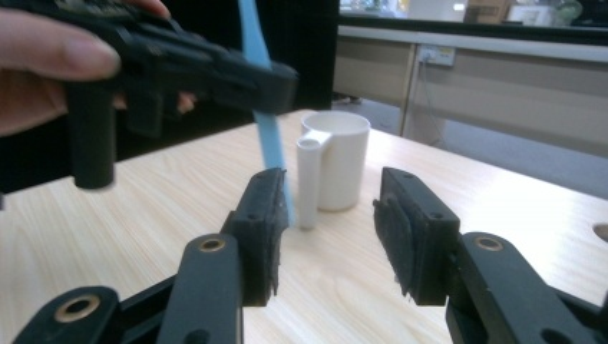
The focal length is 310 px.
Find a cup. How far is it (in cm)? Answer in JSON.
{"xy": [331, 141], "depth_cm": 30.9}
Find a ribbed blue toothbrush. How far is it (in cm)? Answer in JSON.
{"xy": [254, 45], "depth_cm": 16.8}
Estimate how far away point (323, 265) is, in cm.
28.4
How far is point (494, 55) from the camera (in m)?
1.34
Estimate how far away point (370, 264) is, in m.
0.29
